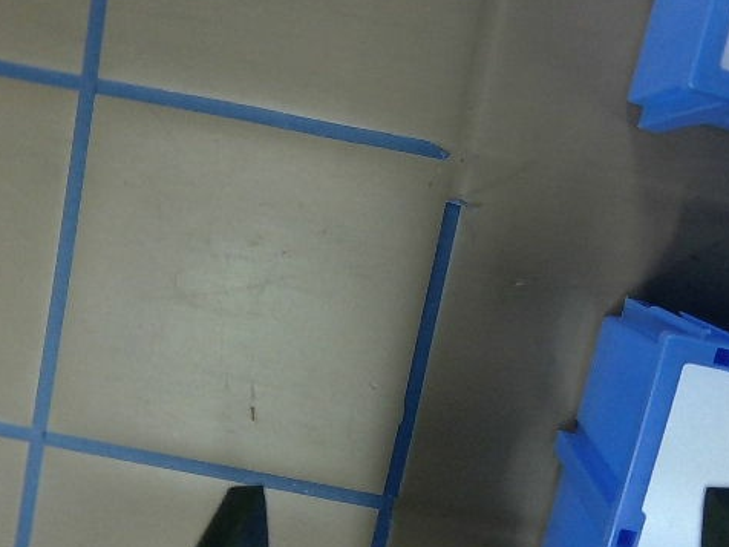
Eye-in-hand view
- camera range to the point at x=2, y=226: 46.9 cm.
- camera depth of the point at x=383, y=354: 46.3 cm.
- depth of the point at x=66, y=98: 45.6 cm.
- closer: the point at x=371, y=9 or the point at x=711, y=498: The point at x=711, y=498.
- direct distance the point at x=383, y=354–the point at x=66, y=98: 25.6 cm.
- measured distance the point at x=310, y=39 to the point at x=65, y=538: 36.9 cm.
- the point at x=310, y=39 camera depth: 44.2 cm.
